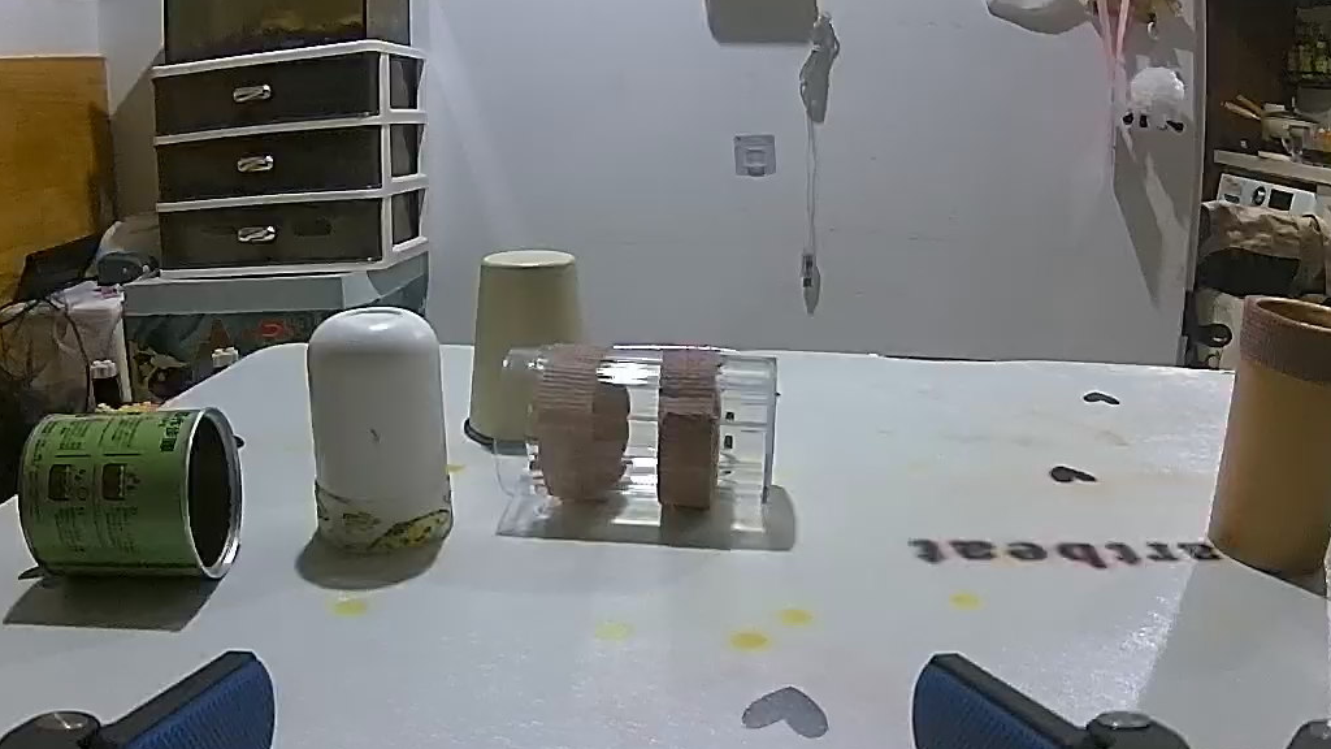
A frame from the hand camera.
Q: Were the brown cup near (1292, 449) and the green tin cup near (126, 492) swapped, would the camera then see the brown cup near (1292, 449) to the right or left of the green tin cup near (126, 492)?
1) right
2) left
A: 2
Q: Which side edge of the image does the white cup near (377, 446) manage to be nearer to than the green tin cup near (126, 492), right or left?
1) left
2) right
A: 2
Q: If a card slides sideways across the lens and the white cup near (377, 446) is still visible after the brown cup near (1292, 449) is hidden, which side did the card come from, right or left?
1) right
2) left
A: 1
